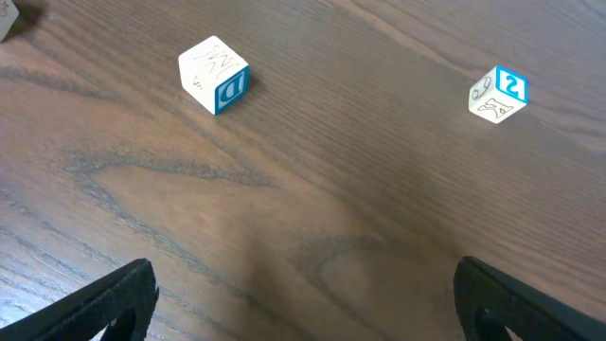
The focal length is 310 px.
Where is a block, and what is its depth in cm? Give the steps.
Pixel: (499, 93)
Edge pixels: (484, 77), (513, 112)
Apparent span = √((513 - 484)² + (112 - 77)²) = 45 px
Actual span ≈ 3.7 cm
Depth = focal length · actual span / apparent span = 310 · 3.7 / 45 = 25.5 cm
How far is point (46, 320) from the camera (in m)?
0.06
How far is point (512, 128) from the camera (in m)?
0.27
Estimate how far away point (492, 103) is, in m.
0.25
